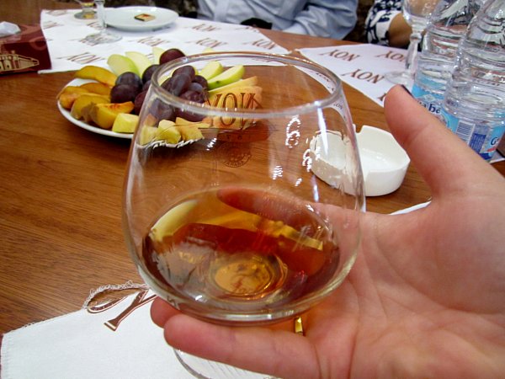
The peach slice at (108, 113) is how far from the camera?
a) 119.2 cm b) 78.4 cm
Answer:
b
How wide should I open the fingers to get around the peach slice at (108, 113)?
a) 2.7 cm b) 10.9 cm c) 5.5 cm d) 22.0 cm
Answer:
a
